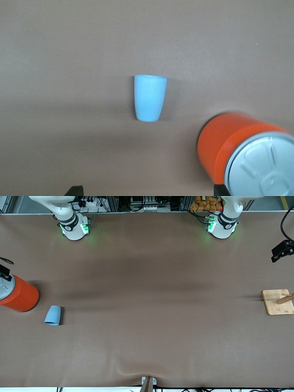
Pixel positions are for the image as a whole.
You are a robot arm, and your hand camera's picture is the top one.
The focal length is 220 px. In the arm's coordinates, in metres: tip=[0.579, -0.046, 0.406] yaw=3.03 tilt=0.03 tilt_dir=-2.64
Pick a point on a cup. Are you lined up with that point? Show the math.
Cup: at (149, 98)
Going straight down, the gripper lands at: (154, 117)
Offset right in the picture ≈ -0.010 m
Offset up in the picture ≈ 0.048 m
Picture right, in the arm's axes = (cos(yaw), sin(yaw)) = (cos(3.03), sin(3.03)) = (-0.994, 0.111)
Picture up, in the arm's axes = (-sin(yaw), cos(yaw)) = (-0.111, -0.994)
Move = offset right × picture right + offset up × picture up = -0.010 × (-0.994, 0.111) + 0.048 × (-0.111, -0.994) = (0.005, -0.049) m
Target = tip + move = (0.579, -0.046) + (0.005, -0.049) = (0.584, -0.095) m
Distance to move = √(0.005² + (-0.049)²) = 0.049 m
Lined up (within 0.02 m)? 0.049 ≥ 0.02, so no
